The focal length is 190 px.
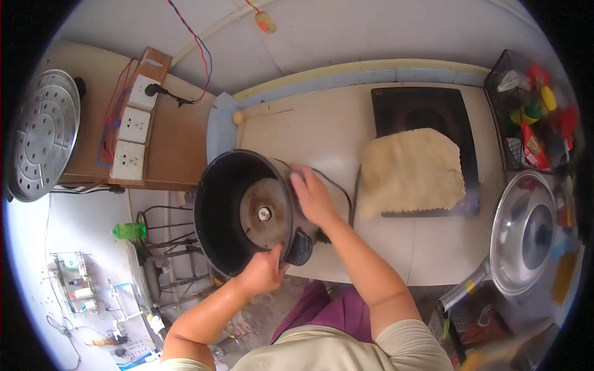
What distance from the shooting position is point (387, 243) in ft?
1.602

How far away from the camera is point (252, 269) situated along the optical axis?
0.320 m

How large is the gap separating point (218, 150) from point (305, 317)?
0.613 metres

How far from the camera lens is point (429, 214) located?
38.2 cm

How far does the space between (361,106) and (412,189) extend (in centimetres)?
29.9

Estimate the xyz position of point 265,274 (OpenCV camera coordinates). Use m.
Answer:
(-0.061, 0.138, 0.313)

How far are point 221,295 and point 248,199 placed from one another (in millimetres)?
287

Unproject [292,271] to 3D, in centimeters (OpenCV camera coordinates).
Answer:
(-2.1, 23.6, 56.1)

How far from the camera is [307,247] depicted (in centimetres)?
33.2

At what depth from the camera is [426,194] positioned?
36.1 cm

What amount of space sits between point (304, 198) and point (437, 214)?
33.9 centimetres

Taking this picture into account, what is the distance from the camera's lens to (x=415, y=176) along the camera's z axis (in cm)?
36.3

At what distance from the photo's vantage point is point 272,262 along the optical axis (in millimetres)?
321

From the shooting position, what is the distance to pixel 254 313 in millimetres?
1474

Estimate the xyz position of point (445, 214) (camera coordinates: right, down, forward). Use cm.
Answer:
(36.2, 4.5, 37.2)

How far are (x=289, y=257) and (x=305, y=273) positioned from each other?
25.4cm

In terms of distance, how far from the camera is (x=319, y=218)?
331mm

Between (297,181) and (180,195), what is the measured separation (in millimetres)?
1307
